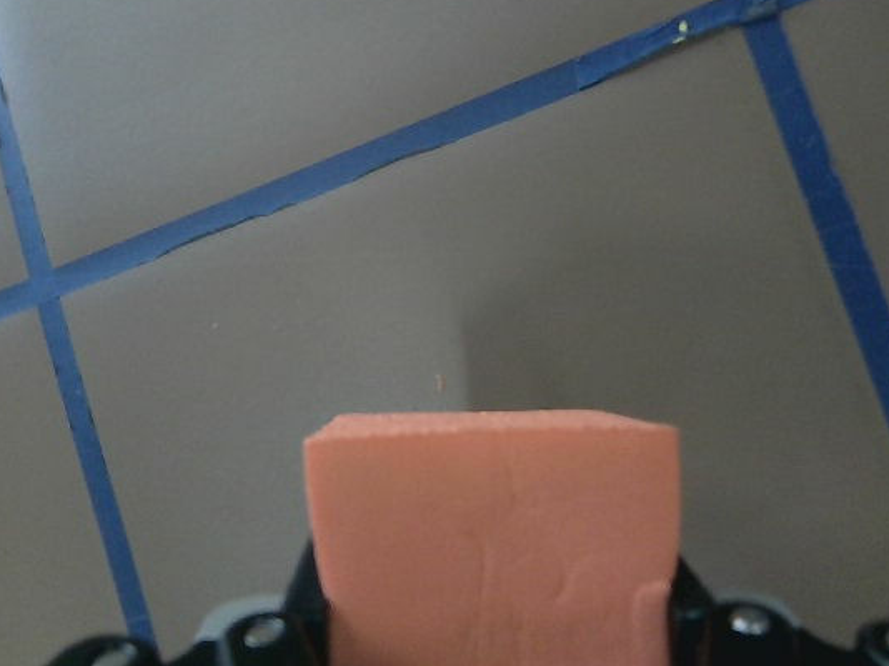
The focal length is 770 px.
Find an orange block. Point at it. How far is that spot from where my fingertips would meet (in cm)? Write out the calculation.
Where the fingertips would meet: pixel (480, 549), depth ≈ 16.0 cm
Orange block: pixel (483, 538), depth ≈ 12.6 cm
Forward = object depth - fingertip depth = 12.6 - 16.0 = -3.4 cm
Right of the fingertips ≈ -0.2 cm
Down from the fingertips ≈ -1.4 cm
Distance = sqrt(forward^2 + right^2 + down^2) = sqrt((-3.4)^2 + (-0.2)^2 + (-1.4)^2) = 3.7 cm
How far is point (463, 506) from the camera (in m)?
0.13
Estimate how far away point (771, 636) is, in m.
0.11
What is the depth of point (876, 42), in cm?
20.1
